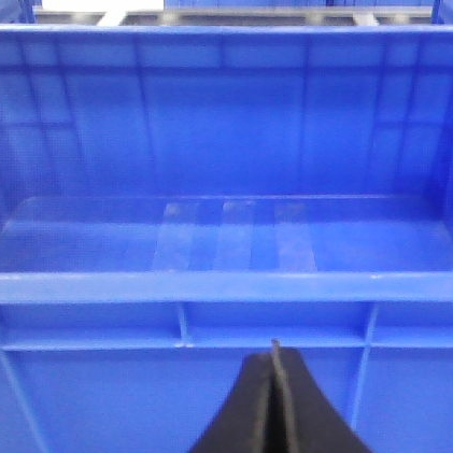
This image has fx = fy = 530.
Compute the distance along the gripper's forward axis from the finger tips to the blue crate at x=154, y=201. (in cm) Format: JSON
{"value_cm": 37.7}

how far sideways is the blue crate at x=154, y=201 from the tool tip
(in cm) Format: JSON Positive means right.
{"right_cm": -10.3}

